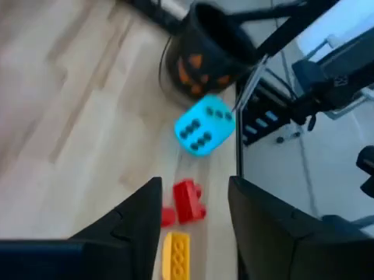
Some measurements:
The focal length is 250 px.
According to the wrist camera, the yellow brick at (174, 252) sits relative to the claw's center line at 20 cm down.
According to the wrist camera, the red brick at (187, 203) sits relative to the claw's center line at 16 cm down.
The gripper's remaining advance to be level with the teal die at (205, 124) is 31 cm.
